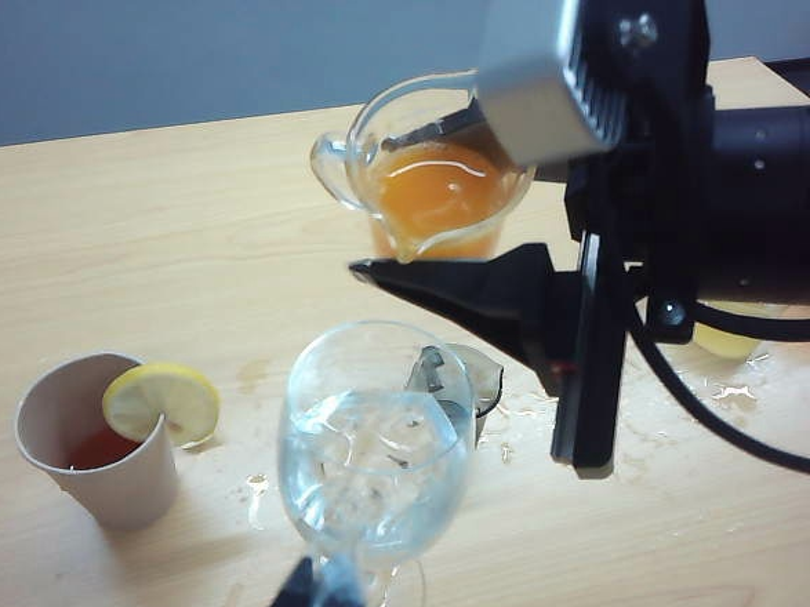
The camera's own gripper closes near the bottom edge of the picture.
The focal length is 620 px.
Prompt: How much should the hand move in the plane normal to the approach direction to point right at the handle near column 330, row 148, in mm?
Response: 10 to the left / 29 up

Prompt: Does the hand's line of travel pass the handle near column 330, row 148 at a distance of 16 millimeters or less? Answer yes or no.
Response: No

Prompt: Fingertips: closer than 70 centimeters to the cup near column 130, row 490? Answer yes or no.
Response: Yes

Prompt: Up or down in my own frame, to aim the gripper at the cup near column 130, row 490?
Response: down

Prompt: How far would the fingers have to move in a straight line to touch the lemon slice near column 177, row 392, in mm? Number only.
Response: 251

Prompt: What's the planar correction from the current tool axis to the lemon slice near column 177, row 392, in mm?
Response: 98 to the left / 106 down

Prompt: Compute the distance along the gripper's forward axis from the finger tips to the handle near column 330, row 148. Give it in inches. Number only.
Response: 6.3

